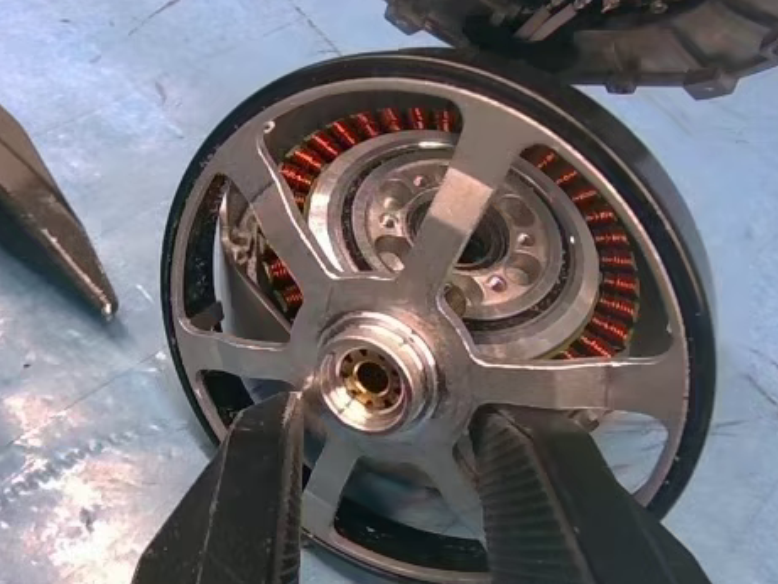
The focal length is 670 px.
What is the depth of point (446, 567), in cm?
11.9
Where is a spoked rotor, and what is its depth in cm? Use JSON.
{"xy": [421, 237], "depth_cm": 9.1}
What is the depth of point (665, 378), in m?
0.087
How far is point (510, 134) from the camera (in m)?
0.086
